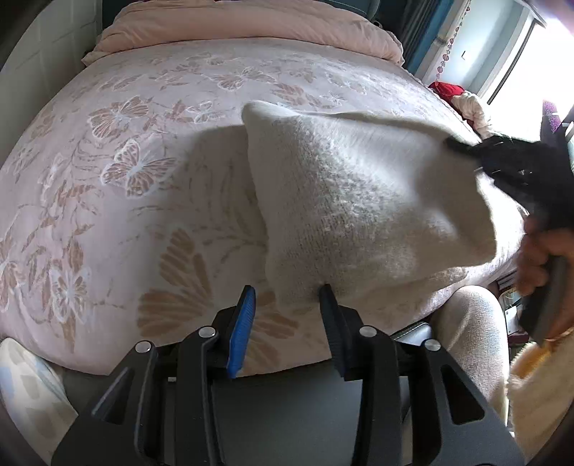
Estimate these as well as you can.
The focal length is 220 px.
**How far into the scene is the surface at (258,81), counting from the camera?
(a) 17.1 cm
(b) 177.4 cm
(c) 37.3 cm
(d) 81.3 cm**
c

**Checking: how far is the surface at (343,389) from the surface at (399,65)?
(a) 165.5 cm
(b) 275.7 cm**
a

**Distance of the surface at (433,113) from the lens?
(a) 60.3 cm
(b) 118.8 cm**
a

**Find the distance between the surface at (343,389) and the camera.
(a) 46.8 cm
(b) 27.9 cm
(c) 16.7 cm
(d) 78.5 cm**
c

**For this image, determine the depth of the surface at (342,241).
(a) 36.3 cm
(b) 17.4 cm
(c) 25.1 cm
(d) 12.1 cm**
d

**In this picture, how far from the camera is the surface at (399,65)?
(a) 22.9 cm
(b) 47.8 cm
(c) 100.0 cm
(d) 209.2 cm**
c

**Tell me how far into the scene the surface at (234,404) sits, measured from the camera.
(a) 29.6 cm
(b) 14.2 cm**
b

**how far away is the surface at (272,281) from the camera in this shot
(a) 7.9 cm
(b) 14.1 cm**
b

